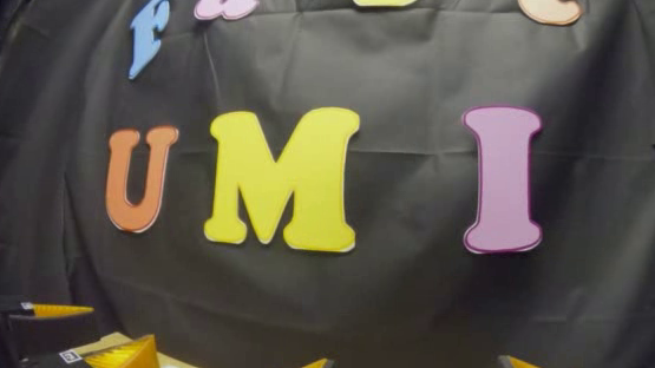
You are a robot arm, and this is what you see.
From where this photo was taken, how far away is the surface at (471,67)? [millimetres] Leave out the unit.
711
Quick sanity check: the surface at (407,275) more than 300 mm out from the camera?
yes
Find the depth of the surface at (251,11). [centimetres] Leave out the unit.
83.5
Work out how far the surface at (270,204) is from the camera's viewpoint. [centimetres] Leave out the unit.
77.0
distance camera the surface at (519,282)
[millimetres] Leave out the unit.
639
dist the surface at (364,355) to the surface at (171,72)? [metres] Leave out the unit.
0.837
